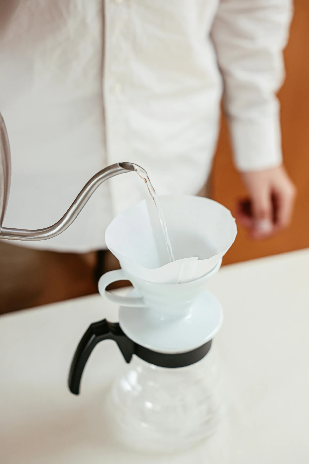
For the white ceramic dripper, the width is 5.1 in.
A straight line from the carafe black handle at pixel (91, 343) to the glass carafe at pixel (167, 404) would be 3.8 in long.
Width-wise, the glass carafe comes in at 4.2 in.
